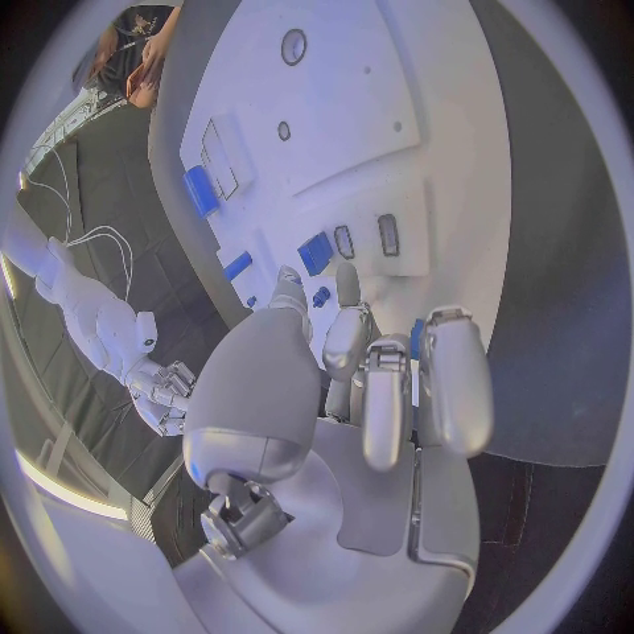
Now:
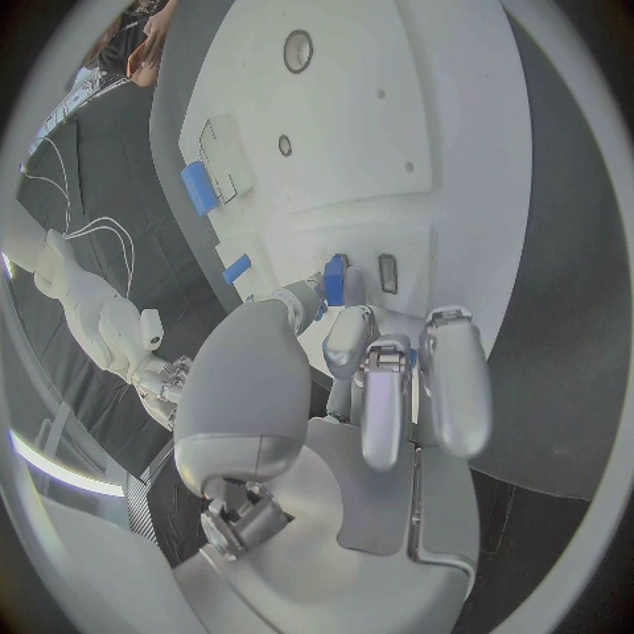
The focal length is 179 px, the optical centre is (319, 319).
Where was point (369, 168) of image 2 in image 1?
[362, 135]
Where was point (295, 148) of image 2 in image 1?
[293, 131]
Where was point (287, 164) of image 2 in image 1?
[286, 148]
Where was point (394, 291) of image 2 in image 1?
[395, 253]
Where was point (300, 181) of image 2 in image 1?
[299, 162]
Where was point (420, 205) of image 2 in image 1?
[412, 162]
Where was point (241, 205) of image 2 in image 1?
[241, 202]
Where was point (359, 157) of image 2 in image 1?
[353, 127]
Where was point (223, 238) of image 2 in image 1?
[224, 241]
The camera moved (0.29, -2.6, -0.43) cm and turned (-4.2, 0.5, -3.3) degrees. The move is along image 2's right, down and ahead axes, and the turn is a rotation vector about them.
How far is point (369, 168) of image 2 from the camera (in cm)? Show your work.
Same point in image 1: (362, 135)
Lens distortion: too large to triangulate
Depth ≈ 8.0 cm
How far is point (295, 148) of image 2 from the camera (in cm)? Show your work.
Same point in image 1: (293, 131)
Lens distortion: too large to triangulate
Depth ≈ 9.8 cm
